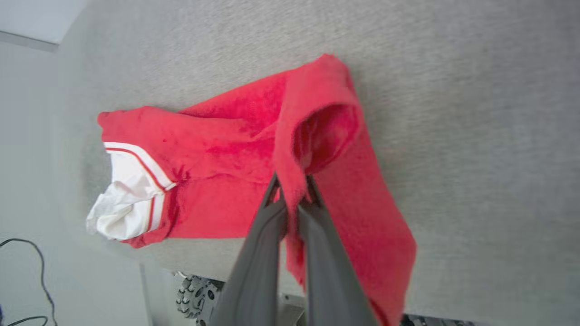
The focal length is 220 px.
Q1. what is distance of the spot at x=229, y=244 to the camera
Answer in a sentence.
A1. The camera's distance to the spot at x=229, y=244 comes out to 248mm.

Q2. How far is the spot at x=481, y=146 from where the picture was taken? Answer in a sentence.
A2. The spot at x=481, y=146 has a depth from the camera of 129mm.

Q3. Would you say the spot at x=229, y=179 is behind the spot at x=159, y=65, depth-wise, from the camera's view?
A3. No

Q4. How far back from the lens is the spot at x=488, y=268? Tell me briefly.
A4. The camera is separated from the spot at x=488, y=268 by 135mm.

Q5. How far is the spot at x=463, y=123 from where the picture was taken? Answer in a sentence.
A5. From the viewpoint of this photo, the spot at x=463, y=123 is 132mm away.

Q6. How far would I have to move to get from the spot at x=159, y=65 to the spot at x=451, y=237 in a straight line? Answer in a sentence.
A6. The distance of the spot at x=159, y=65 from the spot at x=451, y=237 is about 329mm.

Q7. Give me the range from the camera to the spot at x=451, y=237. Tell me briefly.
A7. The spot at x=451, y=237 appears at a camera distance of 143mm.

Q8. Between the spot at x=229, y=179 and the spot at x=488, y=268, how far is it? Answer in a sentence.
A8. In the real scene, the spot at x=488, y=268 and the spot at x=229, y=179 are separated by 211mm, point to point.

